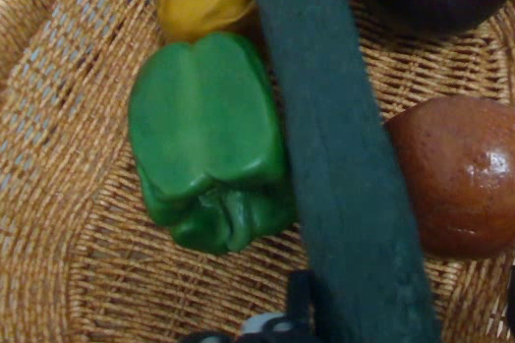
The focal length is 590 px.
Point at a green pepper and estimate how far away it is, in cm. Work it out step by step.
Location: (207, 138)
Edges: (185, 43), (232, 251)
Span in the image = √((232 - 185)² + (251 - 43)²) = 213 px
True span ≈ 8.9 cm
Distance = focal length × true span / span in the image = 590 × 8.9 / 213 = 24.7 cm
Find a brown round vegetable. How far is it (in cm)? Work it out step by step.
Location: (476, 178)
Edges: (463, 95), (508, 248)
Span in the image = √((508 - 463)² + (248 - 95)²) = 159 px
True span ≈ 6.0 cm
Distance = focal length × true span / span in the image = 590 × 6.0 / 159 = 22.3 cm
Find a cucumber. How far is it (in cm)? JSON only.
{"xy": [344, 186], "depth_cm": 17.8}
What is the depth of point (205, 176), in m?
0.222
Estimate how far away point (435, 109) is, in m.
0.221
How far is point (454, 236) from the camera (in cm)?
22.5
